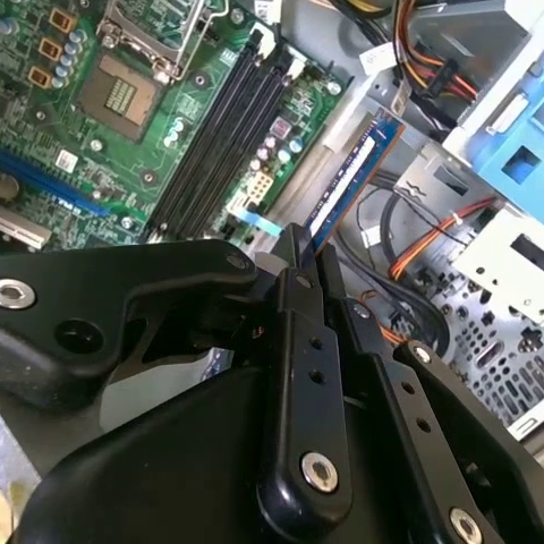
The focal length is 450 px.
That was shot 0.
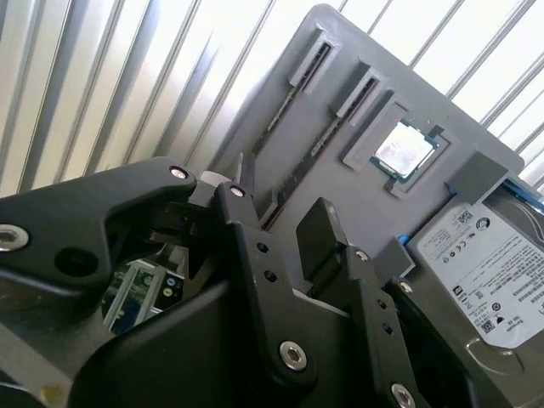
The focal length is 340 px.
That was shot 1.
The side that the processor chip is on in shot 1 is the right.
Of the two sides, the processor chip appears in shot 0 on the left.
